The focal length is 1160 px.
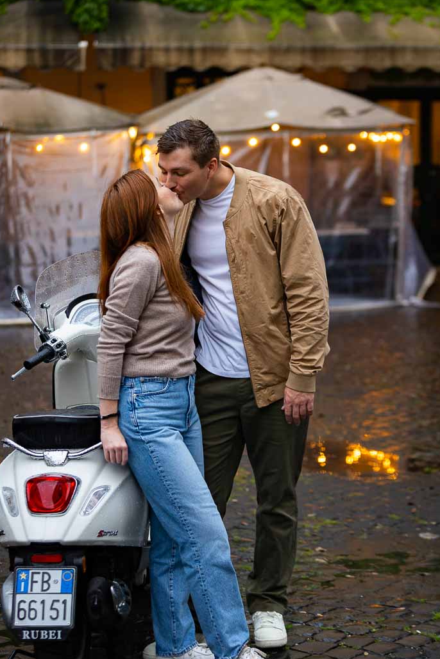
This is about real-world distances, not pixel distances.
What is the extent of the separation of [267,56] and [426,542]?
35.2 ft

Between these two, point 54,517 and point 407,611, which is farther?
point 407,611

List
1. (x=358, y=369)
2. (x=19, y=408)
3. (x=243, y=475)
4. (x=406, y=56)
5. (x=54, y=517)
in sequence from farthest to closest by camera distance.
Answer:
(x=406, y=56), (x=358, y=369), (x=19, y=408), (x=243, y=475), (x=54, y=517)

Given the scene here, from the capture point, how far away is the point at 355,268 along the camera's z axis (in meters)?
14.3

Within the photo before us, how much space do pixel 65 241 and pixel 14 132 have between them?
4.63 feet

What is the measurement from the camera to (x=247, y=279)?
408cm

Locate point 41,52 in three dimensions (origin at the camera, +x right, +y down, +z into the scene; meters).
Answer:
(-2.22, -3.46, 14.43)

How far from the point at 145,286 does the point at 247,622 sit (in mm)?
1492

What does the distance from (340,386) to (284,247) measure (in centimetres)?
539

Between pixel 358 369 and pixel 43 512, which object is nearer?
pixel 43 512

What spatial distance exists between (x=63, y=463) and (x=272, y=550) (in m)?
0.99

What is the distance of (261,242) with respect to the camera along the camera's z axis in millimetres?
4071

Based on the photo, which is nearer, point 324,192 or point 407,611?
point 407,611

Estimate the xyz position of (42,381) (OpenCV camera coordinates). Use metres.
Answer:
(-1.45, 0.43, 9.45)

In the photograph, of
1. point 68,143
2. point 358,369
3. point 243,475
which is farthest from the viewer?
point 68,143

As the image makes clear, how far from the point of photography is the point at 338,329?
1250 cm

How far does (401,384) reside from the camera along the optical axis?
940 cm

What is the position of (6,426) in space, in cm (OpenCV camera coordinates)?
(-145, 66, 787)

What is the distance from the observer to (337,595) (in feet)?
15.6

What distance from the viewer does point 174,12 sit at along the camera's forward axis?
15.2m

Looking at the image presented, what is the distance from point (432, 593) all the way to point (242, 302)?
159 centimetres

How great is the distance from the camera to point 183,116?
13.1 meters

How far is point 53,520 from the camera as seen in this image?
360cm
